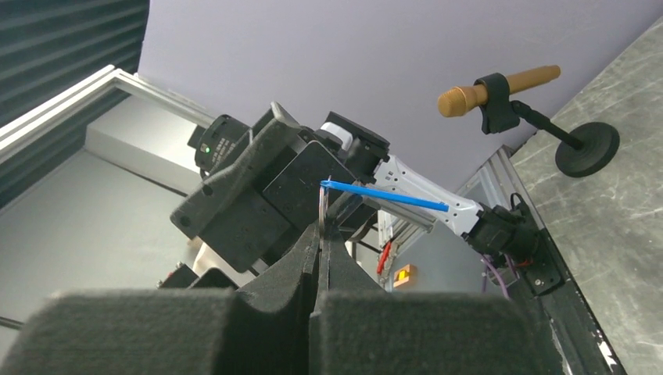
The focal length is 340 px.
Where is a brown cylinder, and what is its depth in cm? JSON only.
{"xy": [466, 97], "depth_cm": 54.4}
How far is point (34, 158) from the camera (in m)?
2.641
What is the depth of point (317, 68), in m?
0.763
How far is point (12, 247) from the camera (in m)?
2.320
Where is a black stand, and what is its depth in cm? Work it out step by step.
Pixel: (588, 148)
Edge pixels: (486, 102), (610, 160)
Span in the image = sqrt((610 - 486)^2 + (160 - 102)^2) = 137 px
Real span: about 24.3 cm
Distance = focal length * real span / span in the image = 340 * 24.3 / 137 = 60.3 cm
